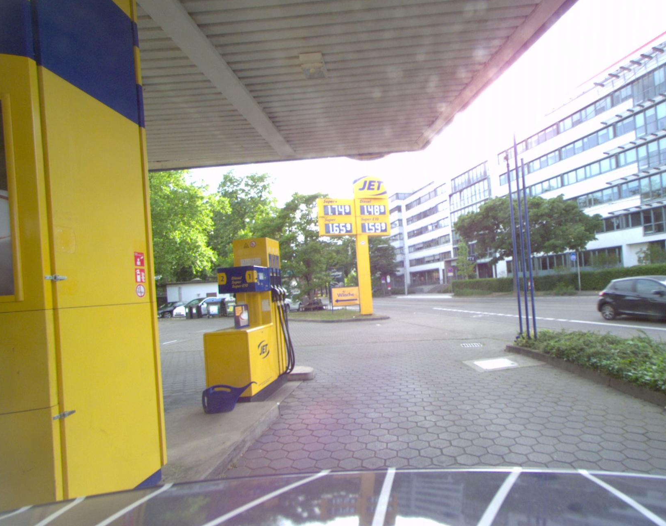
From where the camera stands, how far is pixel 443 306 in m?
26.9

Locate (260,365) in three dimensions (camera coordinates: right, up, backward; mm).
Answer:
(-928, -1404, -5223)

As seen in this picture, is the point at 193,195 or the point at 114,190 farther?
the point at 193,195

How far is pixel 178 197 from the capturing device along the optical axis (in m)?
41.3

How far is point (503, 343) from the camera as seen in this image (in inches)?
371

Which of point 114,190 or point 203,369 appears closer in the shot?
point 114,190

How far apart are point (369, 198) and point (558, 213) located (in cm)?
1728

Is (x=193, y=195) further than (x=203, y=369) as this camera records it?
Yes

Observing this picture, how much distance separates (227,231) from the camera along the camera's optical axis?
71.0 m

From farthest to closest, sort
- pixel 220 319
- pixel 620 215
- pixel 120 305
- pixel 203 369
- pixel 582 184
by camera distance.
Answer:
1. pixel 582 184
2. pixel 620 215
3. pixel 220 319
4. pixel 203 369
5. pixel 120 305

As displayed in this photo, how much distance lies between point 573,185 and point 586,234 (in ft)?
55.0

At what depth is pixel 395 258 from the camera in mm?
68875

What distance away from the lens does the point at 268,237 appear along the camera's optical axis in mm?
27502

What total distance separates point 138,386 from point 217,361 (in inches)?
80.9

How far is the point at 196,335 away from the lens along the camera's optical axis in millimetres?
18308

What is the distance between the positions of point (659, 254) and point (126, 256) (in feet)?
123

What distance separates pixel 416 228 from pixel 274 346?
7484 cm

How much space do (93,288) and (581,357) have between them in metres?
6.21

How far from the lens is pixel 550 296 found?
27996mm

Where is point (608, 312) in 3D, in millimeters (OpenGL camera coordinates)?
(9801, -1745, -11669)

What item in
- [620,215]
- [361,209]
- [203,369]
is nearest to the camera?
[203,369]

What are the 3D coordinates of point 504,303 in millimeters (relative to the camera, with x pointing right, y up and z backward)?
(12481, -2873, -25052)

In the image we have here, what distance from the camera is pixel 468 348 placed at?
9.61 m
